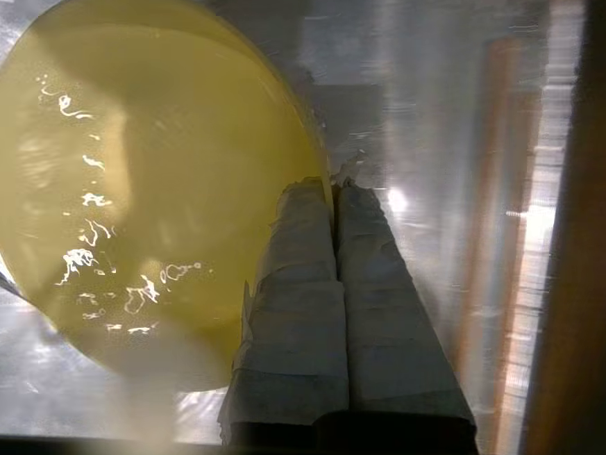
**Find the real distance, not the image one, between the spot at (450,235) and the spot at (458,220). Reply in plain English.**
The distance is about 0.9 centimeters.

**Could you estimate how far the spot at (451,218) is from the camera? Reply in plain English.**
It's roughly 24.7 centimeters from the lens.

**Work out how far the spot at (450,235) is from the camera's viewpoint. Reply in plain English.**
About 25.0 centimeters from the camera.

